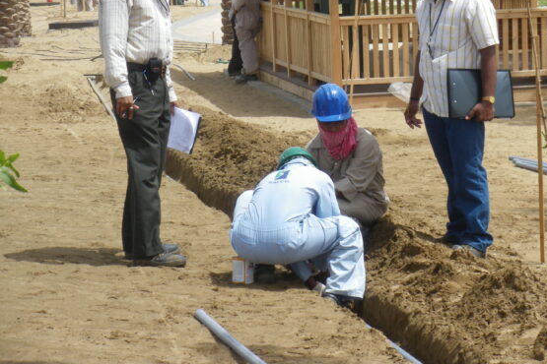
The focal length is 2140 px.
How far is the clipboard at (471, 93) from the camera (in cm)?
1115.0
